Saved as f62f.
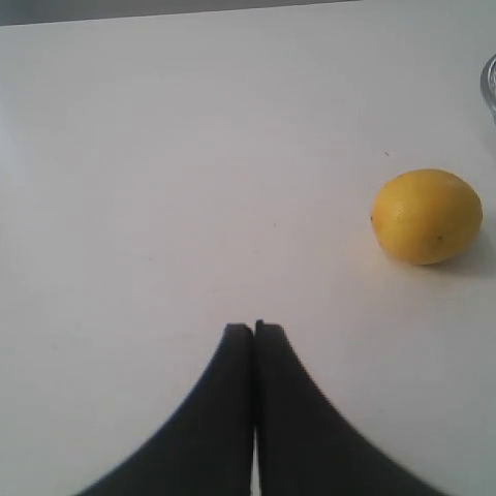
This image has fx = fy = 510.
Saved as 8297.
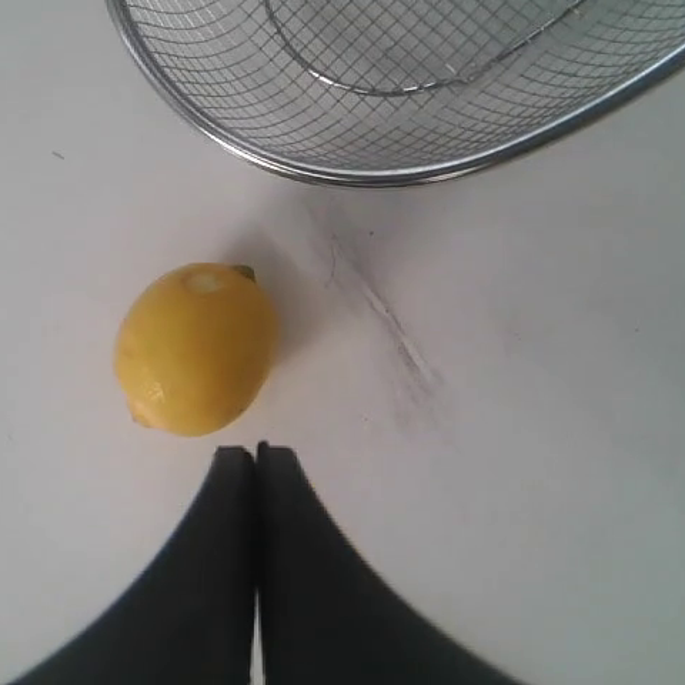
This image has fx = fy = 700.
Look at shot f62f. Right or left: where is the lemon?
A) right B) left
A
